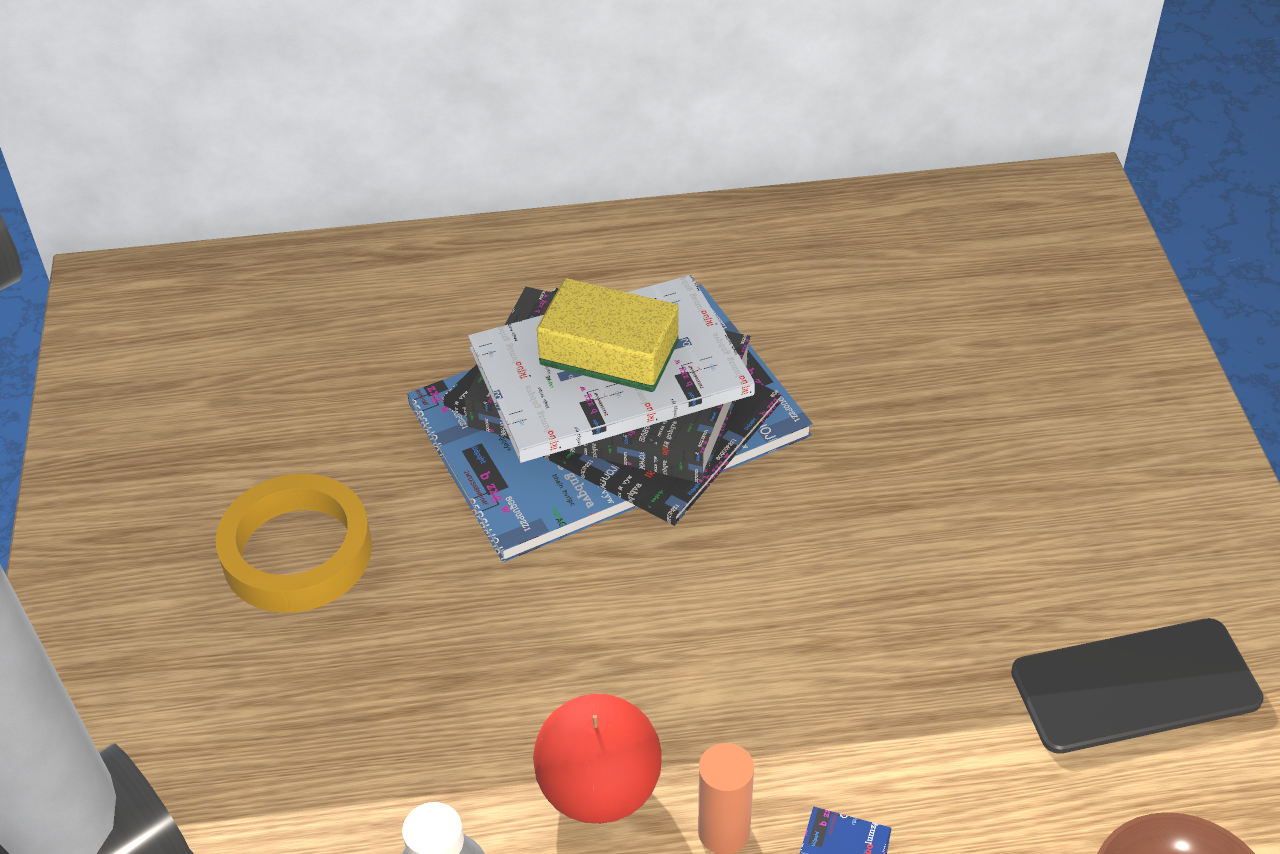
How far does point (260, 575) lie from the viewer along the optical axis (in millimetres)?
1155

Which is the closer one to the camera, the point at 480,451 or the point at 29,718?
the point at 29,718

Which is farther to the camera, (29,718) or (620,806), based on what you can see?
(620,806)

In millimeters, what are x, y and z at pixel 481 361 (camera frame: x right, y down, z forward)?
(-112, -46, 1227)

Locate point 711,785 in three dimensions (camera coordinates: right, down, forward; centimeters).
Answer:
(4.1, 20.4, 98.5)

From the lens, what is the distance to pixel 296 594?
45.26 inches

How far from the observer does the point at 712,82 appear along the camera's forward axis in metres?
1.368

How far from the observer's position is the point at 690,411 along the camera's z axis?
1.206m

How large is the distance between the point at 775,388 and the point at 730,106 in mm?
255

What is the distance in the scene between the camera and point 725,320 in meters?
1.326

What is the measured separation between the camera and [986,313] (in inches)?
52.98

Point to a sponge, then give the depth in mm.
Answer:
[608, 334], 1191 mm

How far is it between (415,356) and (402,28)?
24.6 cm

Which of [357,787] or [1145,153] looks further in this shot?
[1145,153]

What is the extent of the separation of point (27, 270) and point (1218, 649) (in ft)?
7.022

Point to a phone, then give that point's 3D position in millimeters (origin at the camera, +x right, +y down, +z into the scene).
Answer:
(1135, 685), at (316, 165, 1103)

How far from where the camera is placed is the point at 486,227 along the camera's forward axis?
142.3 centimetres

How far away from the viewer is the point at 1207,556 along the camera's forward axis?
1182 millimetres

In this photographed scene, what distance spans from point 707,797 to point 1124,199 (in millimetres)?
695
